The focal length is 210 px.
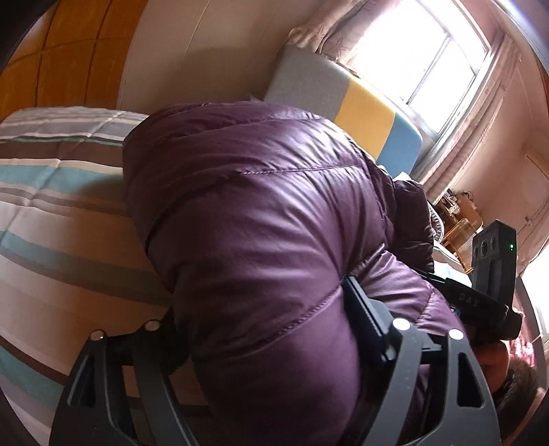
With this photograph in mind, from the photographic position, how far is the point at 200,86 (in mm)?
1018

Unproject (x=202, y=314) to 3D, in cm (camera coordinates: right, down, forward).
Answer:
(-2.4, 3.0, 6.6)

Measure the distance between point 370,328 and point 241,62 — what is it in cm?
136.0

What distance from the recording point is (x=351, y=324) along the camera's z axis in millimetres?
85

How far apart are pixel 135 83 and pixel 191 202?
60.26 inches

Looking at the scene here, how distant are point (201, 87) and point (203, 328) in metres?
1.381

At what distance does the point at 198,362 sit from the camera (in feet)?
0.218

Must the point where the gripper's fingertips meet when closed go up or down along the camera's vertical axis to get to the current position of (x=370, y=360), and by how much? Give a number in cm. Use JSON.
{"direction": "down", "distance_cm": 1.9}

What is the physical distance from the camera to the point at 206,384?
63 mm

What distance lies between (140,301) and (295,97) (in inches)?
40.70

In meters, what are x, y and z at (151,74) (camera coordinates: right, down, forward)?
(-0.775, -0.985, 0.892)

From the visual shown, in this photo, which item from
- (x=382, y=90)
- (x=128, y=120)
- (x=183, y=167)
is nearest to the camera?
(x=183, y=167)

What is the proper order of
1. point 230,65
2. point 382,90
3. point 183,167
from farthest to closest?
point 382,90, point 230,65, point 183,167

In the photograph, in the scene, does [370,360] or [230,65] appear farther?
[230,65]

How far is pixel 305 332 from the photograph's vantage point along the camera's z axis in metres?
0.067

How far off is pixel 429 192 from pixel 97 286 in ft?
6.835

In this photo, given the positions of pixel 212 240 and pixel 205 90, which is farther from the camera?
pixel 205 90

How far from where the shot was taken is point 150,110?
106.1cm

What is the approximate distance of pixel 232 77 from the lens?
39.62 inches

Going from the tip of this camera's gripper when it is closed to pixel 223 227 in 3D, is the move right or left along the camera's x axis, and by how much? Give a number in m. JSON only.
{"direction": "left", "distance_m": 0.018}

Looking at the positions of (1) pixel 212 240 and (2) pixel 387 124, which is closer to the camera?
(1) pixel 212 240

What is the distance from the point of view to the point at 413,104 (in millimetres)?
1177

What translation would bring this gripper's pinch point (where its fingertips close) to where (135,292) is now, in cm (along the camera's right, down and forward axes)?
(-11.1, 1.6, 0.7)

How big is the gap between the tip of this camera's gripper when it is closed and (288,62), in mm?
1050

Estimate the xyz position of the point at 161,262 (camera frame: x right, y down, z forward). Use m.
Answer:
(-0.049, 0.014, 0.082)

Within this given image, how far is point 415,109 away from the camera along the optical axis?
1201 millimetres
